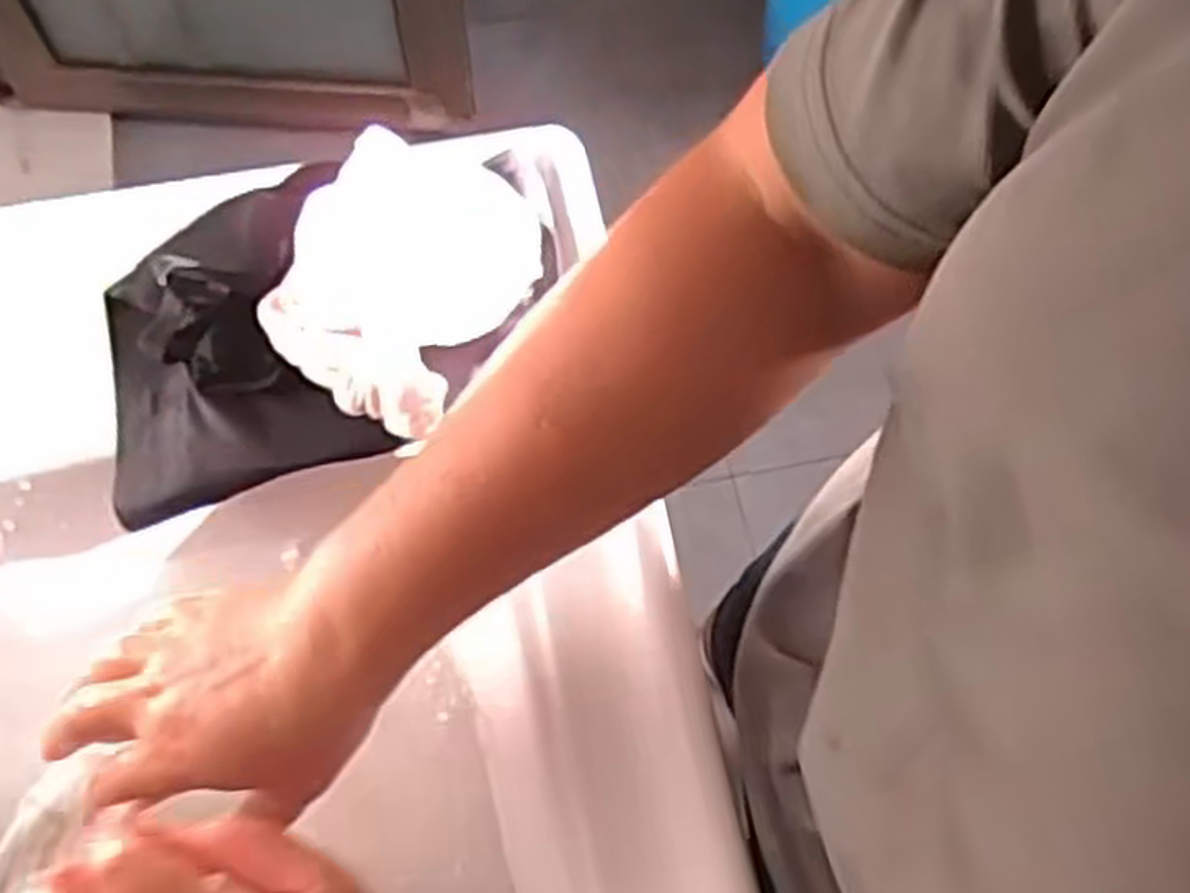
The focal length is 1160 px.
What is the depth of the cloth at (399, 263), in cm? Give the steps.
Opposite edges: (481, 164), (315, 385)
Real size ≈ 11.3 cm
Size in pixels = √((481 − 315)² + (385 − 164)²) = 276 px
Distance = focal length × real size / size in pixels = 1160 × 11.3 / 276 = 47.5 cm
